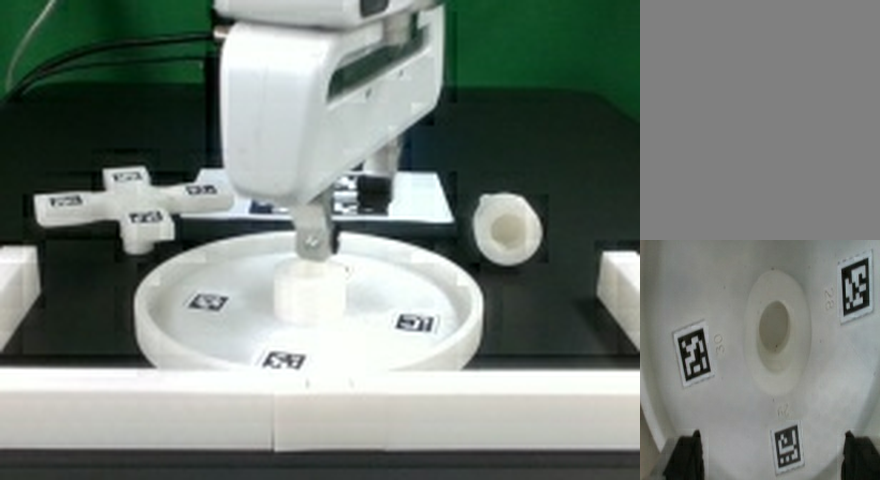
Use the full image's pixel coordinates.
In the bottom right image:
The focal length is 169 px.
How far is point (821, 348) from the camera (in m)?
0.134
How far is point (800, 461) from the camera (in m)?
0.150
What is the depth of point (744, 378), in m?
0.136
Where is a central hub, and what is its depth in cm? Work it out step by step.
Location: (774, 331)
Opposite edges: (759, 327), (788, 327)
Size in pixels = 788 − 759 = 29 px
Actual size ≈ 2.2 cm
Depth = focal length × actual size ÷ size in pixels = 169 × 2.2 ÷ 29 = 12.8 cm
